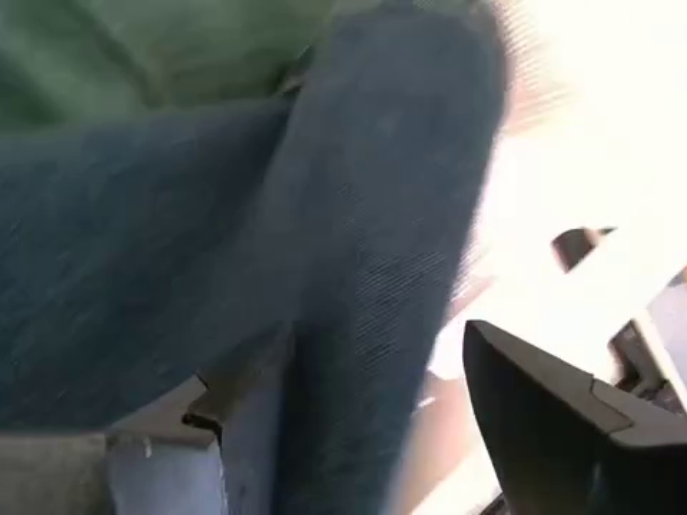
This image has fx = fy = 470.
I want to know how far pixel x=517, y=434 is from the camera.
3.3 inches
is the camera less than 1.8 inches away from pixel x=534, y=425
No
What's the range from the camera to pixel x=242, y=348?
3.3 inches
How far does the camera sit from pixel x=540, y=419?
3.0 inches
